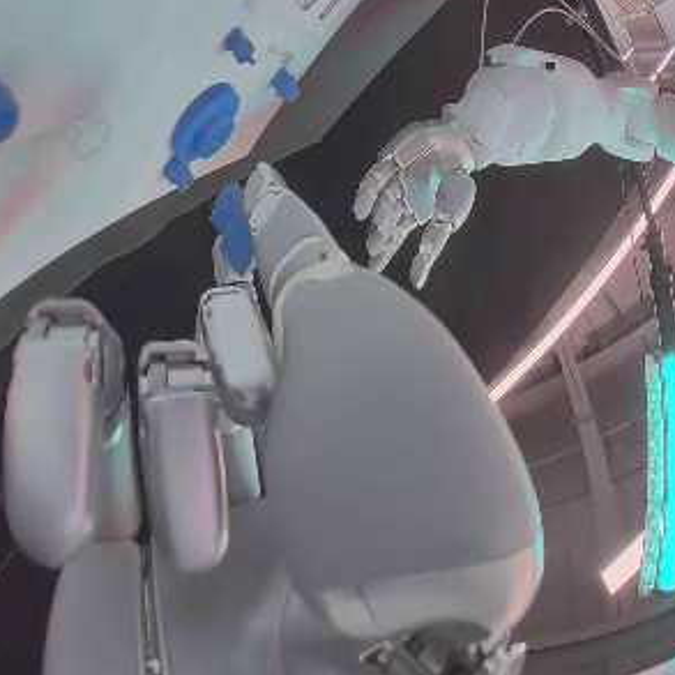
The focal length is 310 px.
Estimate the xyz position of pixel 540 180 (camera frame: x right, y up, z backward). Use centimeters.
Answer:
(77.7, 45.5, -97.9)

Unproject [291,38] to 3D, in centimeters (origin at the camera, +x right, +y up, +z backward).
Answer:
(-3.5, 20.2, -21.1)

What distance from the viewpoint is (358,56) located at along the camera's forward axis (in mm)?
393

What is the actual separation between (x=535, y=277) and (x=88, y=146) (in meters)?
1.385

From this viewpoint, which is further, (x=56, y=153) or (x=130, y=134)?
(x=130, y=134)

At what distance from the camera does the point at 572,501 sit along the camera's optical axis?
1992mm

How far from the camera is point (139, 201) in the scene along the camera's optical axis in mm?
221

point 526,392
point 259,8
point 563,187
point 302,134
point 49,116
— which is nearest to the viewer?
point 49,116

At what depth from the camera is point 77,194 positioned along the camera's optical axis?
13.9cm

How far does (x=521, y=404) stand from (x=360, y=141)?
2.839 meters

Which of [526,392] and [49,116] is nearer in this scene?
[49,116]

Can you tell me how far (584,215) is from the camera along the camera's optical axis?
1037 mm

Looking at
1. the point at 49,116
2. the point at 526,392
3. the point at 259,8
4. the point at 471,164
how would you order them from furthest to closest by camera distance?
1. the point at 526,392
2. the point at 471,164
3. the point at 259,8
4. the point at 49,116

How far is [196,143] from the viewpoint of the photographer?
0.645 ft

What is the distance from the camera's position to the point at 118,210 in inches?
7.92

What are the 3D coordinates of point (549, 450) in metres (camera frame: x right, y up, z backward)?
(1.853, -0.810, -2.327)

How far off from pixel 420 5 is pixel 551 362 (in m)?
3.189

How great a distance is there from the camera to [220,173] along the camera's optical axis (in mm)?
349

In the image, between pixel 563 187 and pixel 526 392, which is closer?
pixel 563 187

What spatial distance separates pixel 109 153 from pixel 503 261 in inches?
48.61

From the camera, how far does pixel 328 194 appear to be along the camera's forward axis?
38.05 inches

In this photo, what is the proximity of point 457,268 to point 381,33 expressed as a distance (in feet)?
2.685

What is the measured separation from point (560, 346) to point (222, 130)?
3131 millimetres
